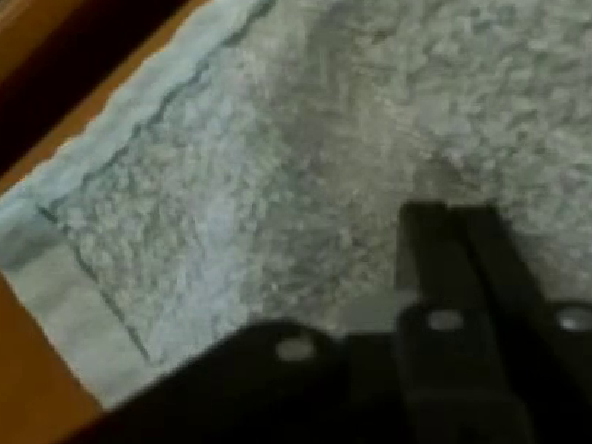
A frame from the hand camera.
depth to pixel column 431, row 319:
5.1 in
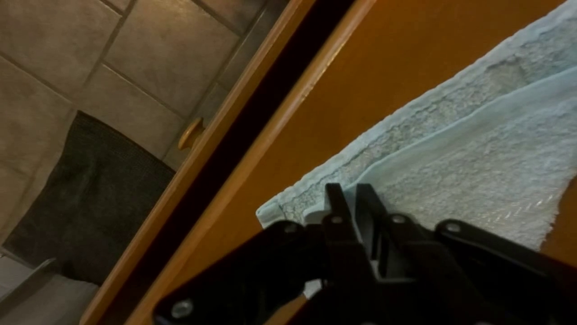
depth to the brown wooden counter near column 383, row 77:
7.0 in
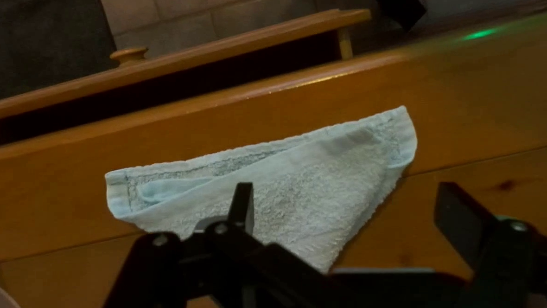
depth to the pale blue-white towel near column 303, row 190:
9.6 in
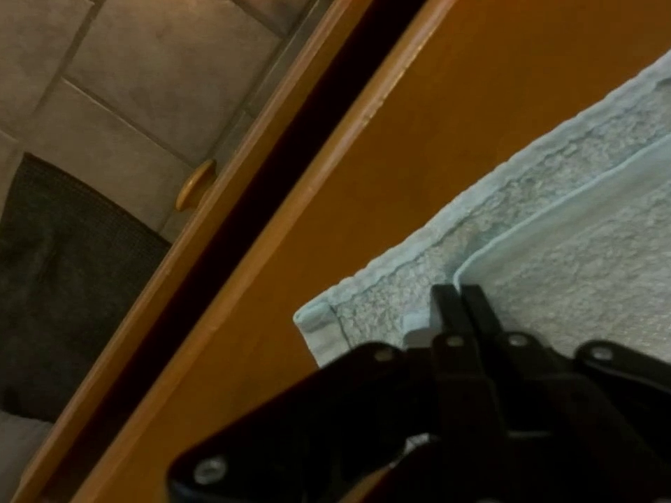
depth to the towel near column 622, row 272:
7.0 in
